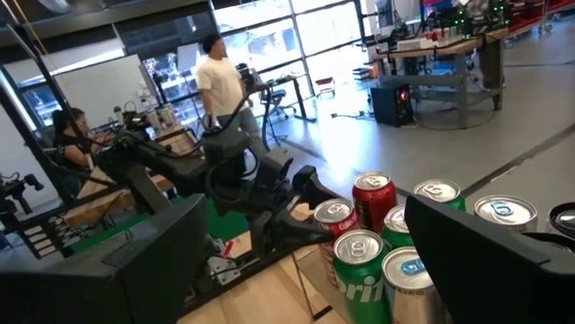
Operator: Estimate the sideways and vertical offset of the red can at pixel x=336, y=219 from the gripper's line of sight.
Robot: Right: 5.4 cm; down: 15.3 cm
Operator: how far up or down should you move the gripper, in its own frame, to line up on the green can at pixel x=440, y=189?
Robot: Down: 11.1 cm
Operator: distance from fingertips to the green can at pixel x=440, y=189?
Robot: 32.7 cm
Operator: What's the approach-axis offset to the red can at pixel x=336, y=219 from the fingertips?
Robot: 24.1 cm
